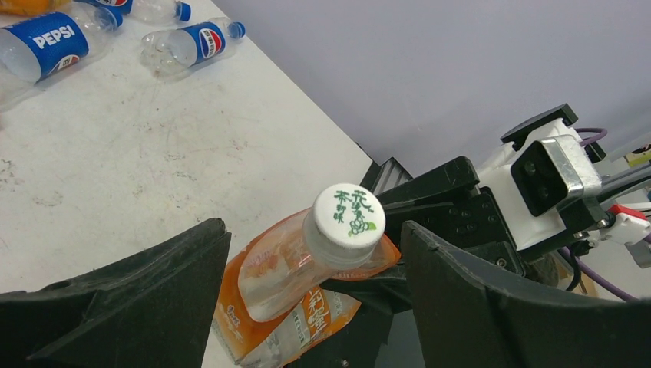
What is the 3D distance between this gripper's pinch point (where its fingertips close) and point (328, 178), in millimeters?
506

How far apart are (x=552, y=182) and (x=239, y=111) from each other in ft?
1.66

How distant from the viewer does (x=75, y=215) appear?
0.36 m

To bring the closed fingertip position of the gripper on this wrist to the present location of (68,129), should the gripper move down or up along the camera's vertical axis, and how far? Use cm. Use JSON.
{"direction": "up", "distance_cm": 9.0}

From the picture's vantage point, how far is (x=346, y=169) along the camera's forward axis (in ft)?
2.30

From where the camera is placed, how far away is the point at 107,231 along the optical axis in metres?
0.38

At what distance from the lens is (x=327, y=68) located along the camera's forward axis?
74.8 centimetres

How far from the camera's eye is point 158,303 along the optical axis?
88mm

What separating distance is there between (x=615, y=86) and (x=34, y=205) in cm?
88.1

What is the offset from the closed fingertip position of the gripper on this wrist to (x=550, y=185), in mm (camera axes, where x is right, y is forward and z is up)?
(145, 53, 18)

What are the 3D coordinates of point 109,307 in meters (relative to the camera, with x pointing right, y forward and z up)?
(-0.045, 0.069, -0.025)

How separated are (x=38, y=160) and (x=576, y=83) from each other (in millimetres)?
829

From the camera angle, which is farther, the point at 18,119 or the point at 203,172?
the point at 203,172

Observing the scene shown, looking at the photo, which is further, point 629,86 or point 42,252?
point 629,86

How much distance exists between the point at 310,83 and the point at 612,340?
2.597 ft

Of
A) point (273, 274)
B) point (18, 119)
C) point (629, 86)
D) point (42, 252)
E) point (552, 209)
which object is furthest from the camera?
point (629, 86)

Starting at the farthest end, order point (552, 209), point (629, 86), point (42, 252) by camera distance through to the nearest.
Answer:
point (629, 86), point (42, 252), point (552, 209)

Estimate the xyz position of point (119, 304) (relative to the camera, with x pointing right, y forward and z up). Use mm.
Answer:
(-45, 72, -26)

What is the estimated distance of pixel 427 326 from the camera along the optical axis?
0.356ft

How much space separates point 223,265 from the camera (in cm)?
14.1

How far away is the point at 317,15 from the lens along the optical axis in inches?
27.24

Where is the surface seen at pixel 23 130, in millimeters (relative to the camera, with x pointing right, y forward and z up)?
(-342, 374, 66)

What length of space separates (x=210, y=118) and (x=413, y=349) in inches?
20.39

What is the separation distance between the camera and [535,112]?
0.64 meters

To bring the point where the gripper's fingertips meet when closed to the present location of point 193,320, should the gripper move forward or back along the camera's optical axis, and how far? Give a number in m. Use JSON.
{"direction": "back", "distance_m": 0.039}

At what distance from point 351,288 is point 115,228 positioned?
0.31 metres
